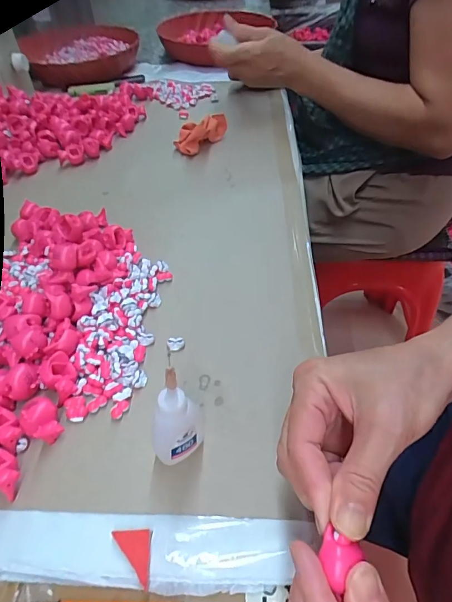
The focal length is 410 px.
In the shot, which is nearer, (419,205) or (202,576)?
(202,576)

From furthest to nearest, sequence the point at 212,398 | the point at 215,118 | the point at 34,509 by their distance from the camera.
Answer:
the point at 215,118, the point at 212,398, the point at 34,509

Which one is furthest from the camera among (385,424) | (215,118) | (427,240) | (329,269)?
(329,269)

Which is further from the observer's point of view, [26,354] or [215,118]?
[215,118]

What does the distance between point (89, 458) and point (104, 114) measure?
18.86 inches

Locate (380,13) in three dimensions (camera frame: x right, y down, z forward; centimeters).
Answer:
(19.4, -36.1, 51.0)

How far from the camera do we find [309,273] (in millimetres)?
390

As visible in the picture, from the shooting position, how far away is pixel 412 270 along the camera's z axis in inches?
31.41

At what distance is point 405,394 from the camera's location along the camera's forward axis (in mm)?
203

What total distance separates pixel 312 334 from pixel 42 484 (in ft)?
0.740

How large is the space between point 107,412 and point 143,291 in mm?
115

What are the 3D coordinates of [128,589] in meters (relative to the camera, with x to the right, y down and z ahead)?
(-0.054, 0.160, 0.224)

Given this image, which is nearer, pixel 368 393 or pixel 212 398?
pixel 368 393

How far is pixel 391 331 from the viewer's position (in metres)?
1.272

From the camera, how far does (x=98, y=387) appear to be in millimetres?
301

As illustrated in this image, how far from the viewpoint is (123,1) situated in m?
1.054

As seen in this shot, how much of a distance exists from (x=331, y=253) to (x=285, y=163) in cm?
23.5

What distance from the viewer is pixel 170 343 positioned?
1.084ft

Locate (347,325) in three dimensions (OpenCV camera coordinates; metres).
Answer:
(0.381, 0.078, 1.276)

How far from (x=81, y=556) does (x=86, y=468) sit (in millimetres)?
51

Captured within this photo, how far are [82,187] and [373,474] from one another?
17.23 inches

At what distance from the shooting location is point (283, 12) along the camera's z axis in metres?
1.256

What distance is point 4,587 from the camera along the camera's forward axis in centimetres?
22.5
